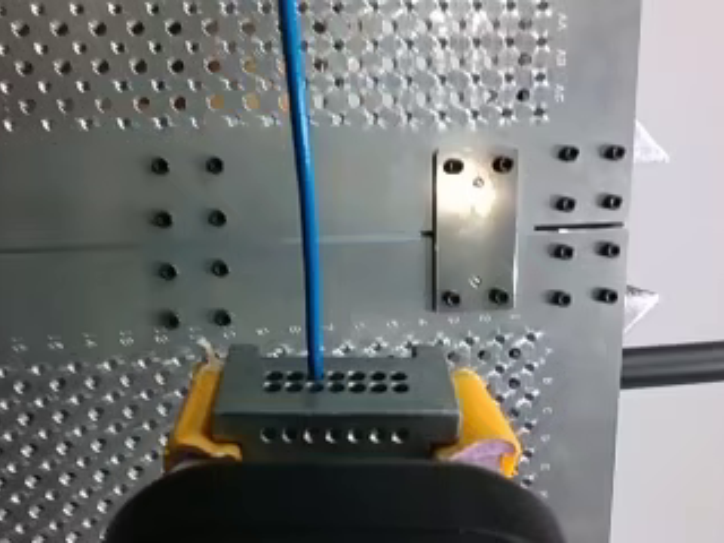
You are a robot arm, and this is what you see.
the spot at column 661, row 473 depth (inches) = 20.0
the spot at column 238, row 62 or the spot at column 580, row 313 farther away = spot at column 580, row 313
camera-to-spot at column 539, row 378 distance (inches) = 17.5
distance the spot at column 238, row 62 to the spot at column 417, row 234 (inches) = 5.6
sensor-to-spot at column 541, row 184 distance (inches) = 16.7
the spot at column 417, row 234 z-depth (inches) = 16.4
